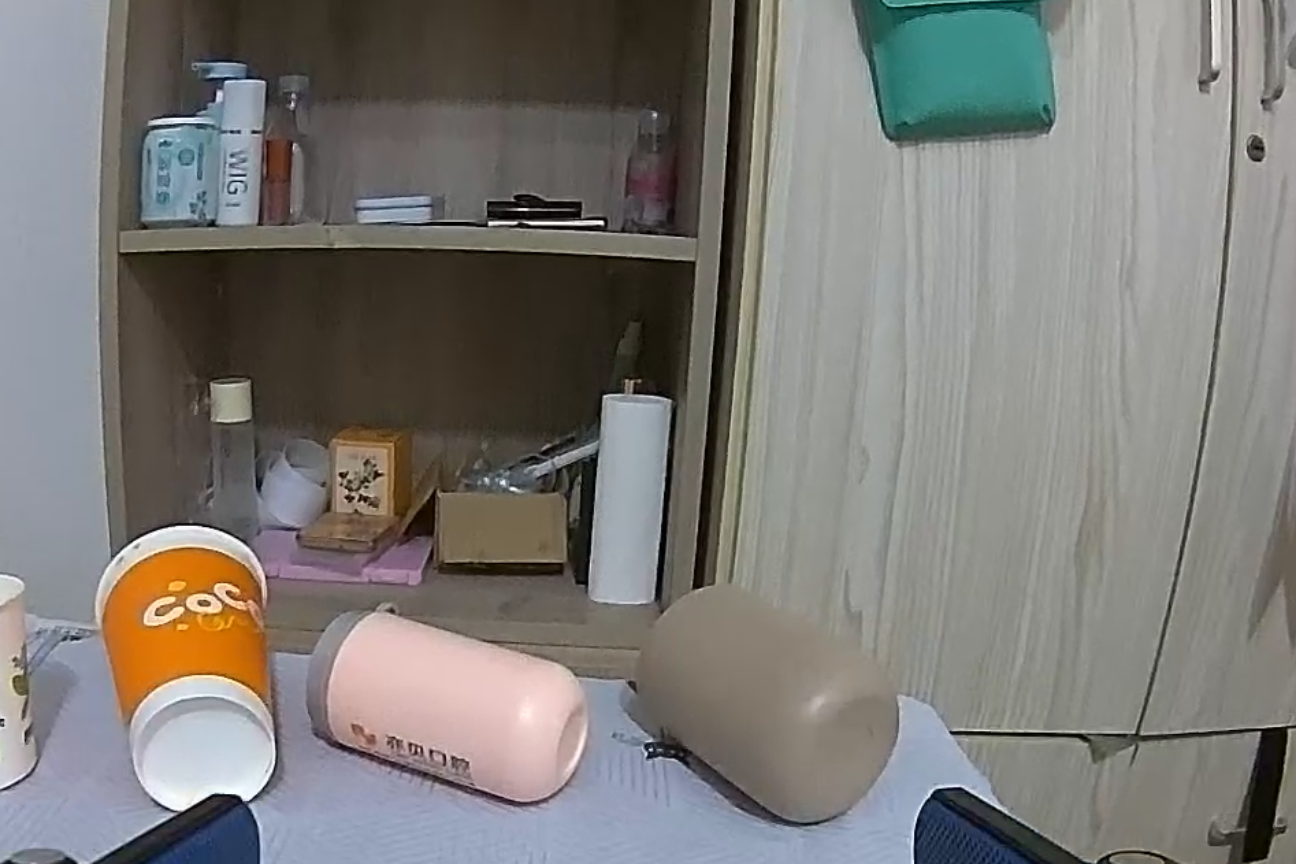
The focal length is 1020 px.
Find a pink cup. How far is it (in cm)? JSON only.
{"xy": [452, 725], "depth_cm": 40.9}
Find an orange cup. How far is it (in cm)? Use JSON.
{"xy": [192, 666], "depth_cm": 38.7}
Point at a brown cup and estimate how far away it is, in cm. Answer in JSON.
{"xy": [765, 705], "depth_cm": 40.9}
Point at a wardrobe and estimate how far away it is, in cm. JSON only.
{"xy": [1144, 375], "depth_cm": 69.4}
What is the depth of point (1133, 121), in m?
0.632
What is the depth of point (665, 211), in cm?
94.5
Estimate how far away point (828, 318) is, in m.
0.687
